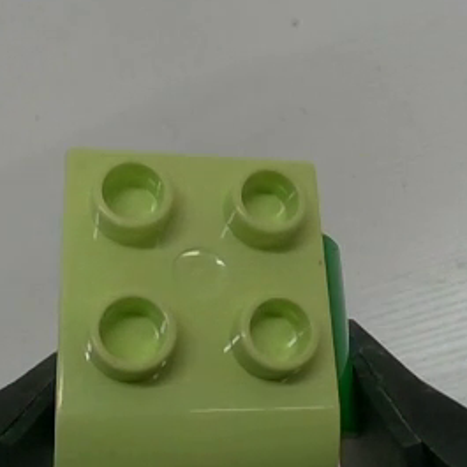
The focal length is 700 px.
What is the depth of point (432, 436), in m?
0.08
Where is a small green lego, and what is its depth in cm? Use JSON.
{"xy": [198, 413], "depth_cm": 9.6}
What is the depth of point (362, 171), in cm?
37.6
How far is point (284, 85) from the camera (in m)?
0.40
